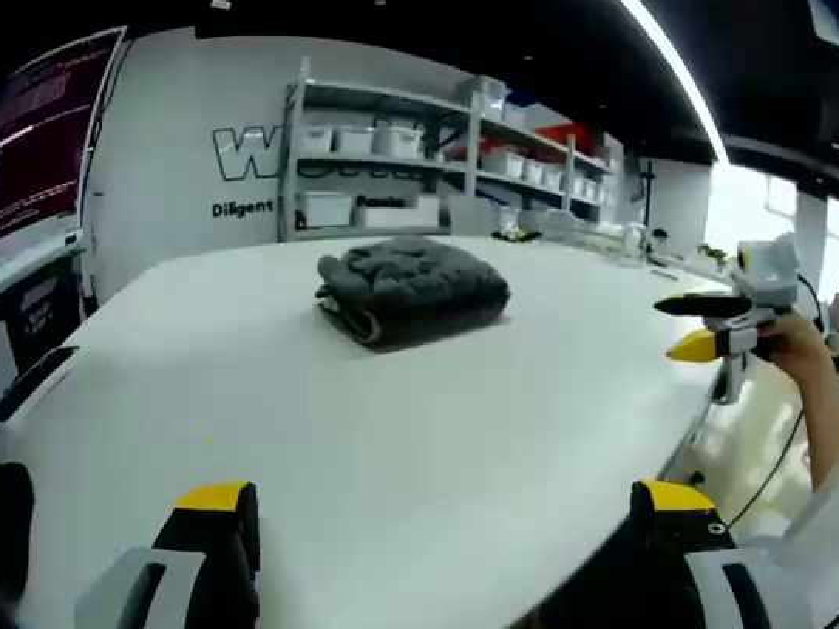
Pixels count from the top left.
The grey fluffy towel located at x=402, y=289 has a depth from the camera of 275 mm.
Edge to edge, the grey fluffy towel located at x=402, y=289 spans 189 mm.
